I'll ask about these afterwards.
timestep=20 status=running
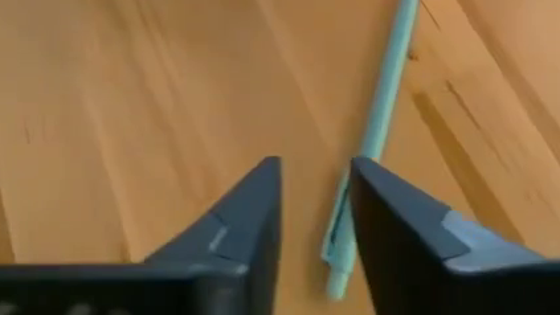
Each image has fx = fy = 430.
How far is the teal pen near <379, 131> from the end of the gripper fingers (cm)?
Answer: 8.0 cm
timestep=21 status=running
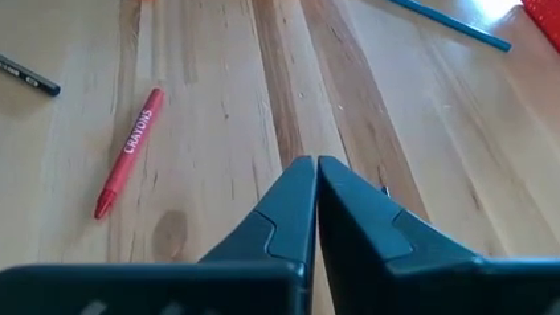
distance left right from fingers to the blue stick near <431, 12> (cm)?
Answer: right: 13.1 cm
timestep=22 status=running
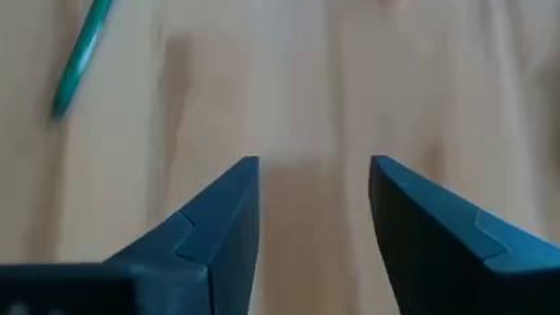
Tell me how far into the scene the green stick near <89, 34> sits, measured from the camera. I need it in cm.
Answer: 20.3 cm
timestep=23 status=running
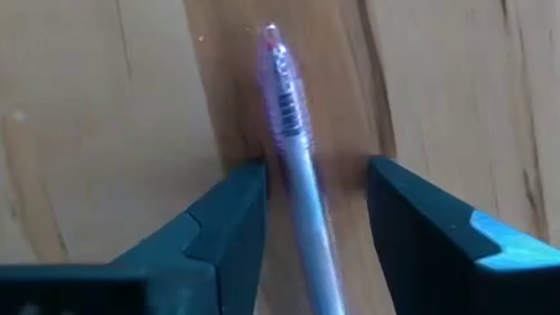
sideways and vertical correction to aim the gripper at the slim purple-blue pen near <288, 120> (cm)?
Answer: left: 0.8 cm; up: 1.8 cm
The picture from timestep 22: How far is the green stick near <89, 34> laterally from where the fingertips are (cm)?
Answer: left: 10.1 cm
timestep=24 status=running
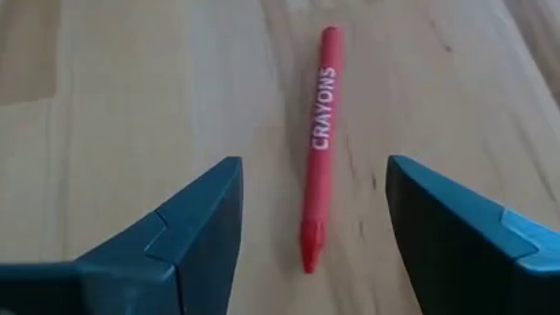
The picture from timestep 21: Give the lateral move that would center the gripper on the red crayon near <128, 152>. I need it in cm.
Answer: left: 9.0 cm
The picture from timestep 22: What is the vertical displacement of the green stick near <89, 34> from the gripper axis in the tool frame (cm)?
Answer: up: 1.3 cm
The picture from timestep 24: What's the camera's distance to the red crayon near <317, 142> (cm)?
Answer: 14.2 cm
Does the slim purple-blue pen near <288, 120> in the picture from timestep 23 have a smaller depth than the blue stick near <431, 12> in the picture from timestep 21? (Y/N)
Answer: Y
